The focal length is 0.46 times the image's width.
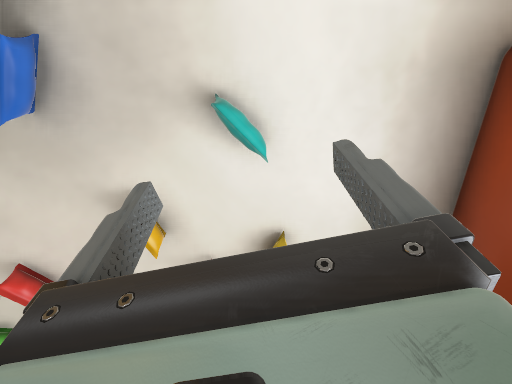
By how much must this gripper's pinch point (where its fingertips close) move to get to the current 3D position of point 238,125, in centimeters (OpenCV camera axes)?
(-0.7, -4.9, 6.6)

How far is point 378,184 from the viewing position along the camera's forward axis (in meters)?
0.100

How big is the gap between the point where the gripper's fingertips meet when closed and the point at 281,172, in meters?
0.142

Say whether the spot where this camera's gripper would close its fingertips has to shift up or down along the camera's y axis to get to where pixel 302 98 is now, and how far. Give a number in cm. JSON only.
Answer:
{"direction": "up", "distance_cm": 8.3}

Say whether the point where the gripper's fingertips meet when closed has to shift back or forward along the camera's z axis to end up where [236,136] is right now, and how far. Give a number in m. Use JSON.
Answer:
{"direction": "forward", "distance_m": 0.075}

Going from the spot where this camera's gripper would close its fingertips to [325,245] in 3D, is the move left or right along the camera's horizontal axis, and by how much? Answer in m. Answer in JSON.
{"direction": "right", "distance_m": 0.026}

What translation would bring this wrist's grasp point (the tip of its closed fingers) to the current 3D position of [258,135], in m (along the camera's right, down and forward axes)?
(0.011, -0.043, 0.080)

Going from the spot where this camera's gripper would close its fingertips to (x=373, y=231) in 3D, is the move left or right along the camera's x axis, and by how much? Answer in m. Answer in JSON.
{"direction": "right", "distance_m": 0.039}

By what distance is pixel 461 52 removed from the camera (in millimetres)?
228

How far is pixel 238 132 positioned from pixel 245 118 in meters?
0.021

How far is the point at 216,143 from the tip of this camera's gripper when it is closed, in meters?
0.125

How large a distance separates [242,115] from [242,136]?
2.2 cm

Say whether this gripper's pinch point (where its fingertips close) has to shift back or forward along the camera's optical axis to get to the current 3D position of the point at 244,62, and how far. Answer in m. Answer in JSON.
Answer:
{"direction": "forward", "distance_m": 0.072}

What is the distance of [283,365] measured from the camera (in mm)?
43

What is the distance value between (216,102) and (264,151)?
61 millimetres

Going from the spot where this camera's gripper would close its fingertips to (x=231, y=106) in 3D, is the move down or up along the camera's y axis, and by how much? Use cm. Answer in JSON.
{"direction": "up", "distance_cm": 6.6}

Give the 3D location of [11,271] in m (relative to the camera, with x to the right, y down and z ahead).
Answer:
(-0.353, 0.115, 0.355)

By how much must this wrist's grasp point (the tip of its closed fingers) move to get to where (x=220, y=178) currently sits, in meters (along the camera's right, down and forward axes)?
(-0.034, -0.006, 0.136)

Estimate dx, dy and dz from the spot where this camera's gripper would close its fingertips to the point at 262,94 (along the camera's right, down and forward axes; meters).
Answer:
(0.014, -0.085, 0.088)

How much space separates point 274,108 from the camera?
0.248 metres
